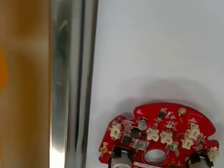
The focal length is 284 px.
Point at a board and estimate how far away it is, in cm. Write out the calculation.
Position in the image: (158, 149)
Edges: (100, 152), (208, 137)
Apparent size = sqrt((208 - 100)^2 + (152 - 137)^2) = 109 px
Real size ≈ 8.5 cm
Depth = focal length * real size / apparent size = 284 * 8.5 / 109 = 22.1 cm
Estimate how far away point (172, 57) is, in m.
0.200
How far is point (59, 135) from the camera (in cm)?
19.0
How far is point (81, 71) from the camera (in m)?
0.191
